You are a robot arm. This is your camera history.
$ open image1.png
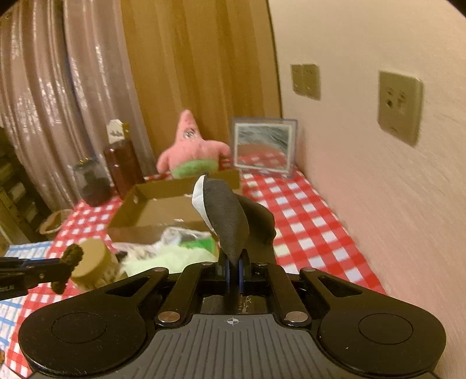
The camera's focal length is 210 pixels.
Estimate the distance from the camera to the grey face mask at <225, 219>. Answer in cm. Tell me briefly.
I'd say 10.7 cm.
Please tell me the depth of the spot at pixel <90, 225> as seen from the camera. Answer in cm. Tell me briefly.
Around 60.4 cm.
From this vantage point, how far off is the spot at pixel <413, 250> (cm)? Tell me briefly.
Looks like 23.3 cm.
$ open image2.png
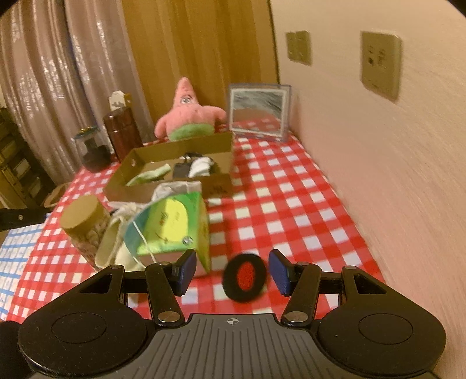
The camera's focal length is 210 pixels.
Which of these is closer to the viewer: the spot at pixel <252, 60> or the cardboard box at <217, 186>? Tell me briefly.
The cardboard box at <217, 186>.
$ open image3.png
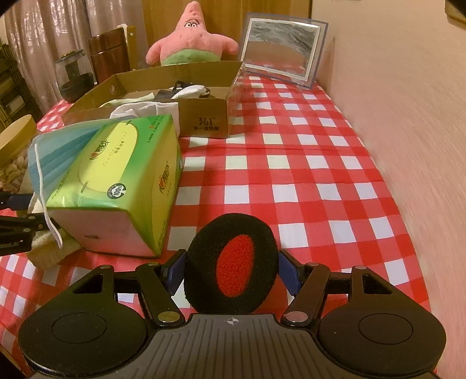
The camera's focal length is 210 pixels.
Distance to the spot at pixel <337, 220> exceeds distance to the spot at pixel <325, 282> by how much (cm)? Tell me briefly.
Depth difference is 14.0 cm.
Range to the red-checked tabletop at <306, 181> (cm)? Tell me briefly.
Somewhere near 25.6 cm.
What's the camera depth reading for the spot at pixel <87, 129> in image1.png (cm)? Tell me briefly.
About 141.6 cm from the camera.
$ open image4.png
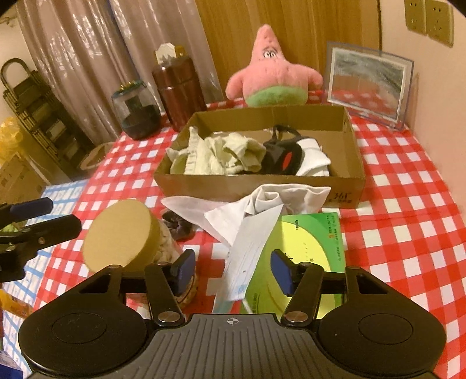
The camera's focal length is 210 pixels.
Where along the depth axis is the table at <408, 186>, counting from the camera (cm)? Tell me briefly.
Somewhere near 29.1 cm.
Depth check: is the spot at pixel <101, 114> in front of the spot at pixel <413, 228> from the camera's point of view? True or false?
False
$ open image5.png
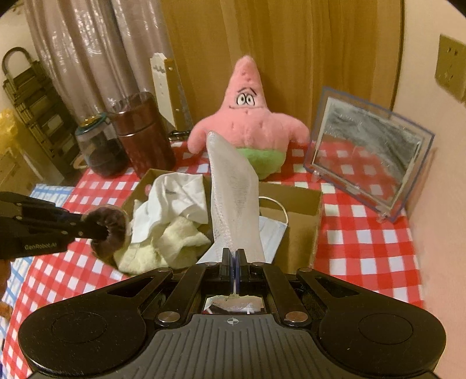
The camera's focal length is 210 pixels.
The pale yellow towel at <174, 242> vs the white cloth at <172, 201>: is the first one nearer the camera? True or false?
True
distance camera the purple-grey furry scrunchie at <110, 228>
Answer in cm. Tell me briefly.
It's about 21.7 cm away.
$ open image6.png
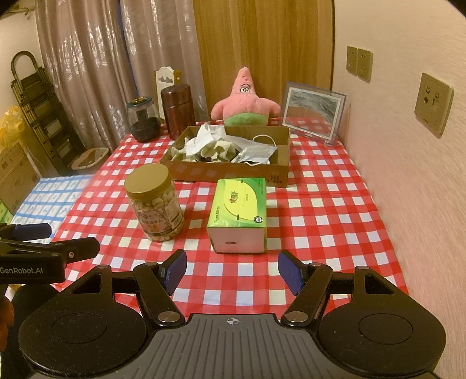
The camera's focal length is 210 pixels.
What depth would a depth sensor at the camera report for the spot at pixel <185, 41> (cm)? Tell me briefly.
Looks like 129.6 cm.
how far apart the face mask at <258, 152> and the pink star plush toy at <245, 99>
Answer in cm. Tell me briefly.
approx 26.9 cm
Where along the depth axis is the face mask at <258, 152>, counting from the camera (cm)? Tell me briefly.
About 51.7 cm.
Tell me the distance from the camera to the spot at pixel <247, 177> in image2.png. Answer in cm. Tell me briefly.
It's 53.5 cm away.
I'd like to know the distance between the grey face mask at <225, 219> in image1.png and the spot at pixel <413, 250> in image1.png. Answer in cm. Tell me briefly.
My estimate is 30.2 cm.
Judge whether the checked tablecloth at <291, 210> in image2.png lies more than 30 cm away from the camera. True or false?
True
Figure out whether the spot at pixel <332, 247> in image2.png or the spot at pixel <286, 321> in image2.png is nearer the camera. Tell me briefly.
the spot at pixel <286, 321> in image2.png
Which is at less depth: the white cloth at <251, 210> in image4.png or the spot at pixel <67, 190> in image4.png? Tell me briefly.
It's the white cloth at <251, 210> in image4.png.
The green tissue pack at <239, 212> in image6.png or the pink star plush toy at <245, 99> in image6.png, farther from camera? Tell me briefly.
The pink star plush toy.
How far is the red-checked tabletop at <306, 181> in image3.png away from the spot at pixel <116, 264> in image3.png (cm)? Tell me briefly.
It comes to 23.4 cm.
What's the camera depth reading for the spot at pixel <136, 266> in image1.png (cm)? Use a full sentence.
The camera is 31.6 cm from the spot at pixel <136, 266> in image1.png.
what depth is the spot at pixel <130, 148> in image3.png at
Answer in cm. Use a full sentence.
The camera is 17.3 cm from the spot at pixel <130, 148> in image3.png.
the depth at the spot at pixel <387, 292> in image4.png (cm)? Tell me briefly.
Looks like 6.2 cm.
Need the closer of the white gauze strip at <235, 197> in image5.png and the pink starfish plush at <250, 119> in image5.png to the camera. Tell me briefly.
Pretty sure it's the white gauze strip.
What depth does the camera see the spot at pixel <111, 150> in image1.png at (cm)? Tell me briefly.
Approximately 61.2 cm.
